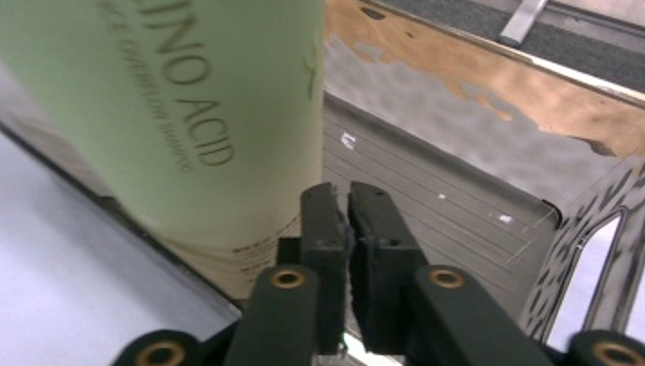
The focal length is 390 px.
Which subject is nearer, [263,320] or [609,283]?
[263,320]

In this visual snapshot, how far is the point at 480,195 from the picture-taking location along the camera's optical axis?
0.220 m

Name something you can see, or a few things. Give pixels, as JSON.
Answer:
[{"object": "green bottle", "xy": [150, 94]}]

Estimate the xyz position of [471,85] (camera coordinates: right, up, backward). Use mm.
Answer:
(72, 47, -194)

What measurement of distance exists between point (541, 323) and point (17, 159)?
29.7 centimetres

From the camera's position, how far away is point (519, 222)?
0.692 ft

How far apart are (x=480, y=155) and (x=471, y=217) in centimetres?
3.6

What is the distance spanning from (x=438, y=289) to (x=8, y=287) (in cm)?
22.0

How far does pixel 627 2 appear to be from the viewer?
1.358 metres

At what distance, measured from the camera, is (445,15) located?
1.348 m

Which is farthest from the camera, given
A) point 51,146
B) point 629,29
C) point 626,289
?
point 629,29

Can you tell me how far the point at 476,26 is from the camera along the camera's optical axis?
131.4 cm

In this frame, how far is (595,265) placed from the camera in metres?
0.199

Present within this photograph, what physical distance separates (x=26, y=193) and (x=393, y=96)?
22.1 centimetres

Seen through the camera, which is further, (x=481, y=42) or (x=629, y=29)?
(x=629, y=29)

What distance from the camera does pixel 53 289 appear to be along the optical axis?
0.190 m

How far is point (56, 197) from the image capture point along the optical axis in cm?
21.8

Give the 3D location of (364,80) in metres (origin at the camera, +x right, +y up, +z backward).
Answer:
(0.025, 0.061, -0.234)
